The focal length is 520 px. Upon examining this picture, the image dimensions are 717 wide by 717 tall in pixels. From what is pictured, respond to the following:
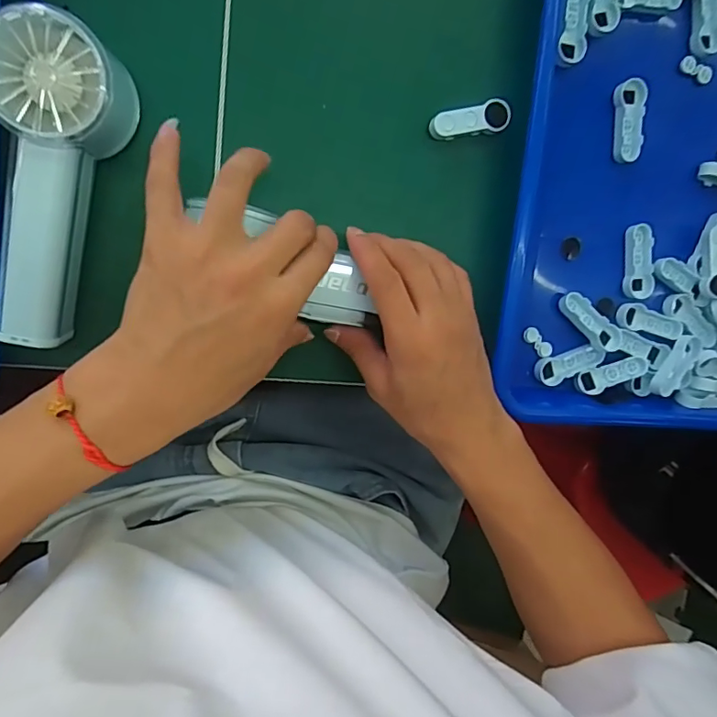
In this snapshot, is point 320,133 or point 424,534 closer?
point 320,133

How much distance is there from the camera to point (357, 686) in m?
0.21

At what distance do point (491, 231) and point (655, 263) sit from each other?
0.12 m

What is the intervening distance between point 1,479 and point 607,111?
1.303 feet

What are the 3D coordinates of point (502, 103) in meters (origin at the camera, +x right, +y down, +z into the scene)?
(0.089, -0.157, 0.318)

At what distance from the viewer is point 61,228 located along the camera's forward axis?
0.25 meters

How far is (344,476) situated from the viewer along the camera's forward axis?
41.1 centimetres

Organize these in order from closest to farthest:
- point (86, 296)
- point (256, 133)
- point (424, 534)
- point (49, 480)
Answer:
point (49, 480) → point (86, 296) → point (256, 133) → point (424, 534)

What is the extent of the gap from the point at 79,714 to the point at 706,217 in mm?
448

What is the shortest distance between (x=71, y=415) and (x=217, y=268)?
0.09 m

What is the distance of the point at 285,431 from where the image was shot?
0.42 meters

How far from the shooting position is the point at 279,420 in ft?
1.37

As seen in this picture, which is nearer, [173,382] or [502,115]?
[173,382]

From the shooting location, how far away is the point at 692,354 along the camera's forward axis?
371 mm

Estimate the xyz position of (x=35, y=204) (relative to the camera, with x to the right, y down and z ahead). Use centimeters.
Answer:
(-15.4, -7.4, 24.6)

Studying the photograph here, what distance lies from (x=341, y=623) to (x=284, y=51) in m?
0.33

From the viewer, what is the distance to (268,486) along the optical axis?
383mm

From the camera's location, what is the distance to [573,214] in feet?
1.15

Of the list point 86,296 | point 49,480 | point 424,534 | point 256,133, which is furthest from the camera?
point 424,534

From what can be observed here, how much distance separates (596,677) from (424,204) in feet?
0.97

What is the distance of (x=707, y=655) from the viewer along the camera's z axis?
0.29m

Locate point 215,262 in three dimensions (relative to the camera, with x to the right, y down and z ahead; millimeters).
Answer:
(-64, -43, 230)

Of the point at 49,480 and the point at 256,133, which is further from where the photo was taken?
the point at 256,133
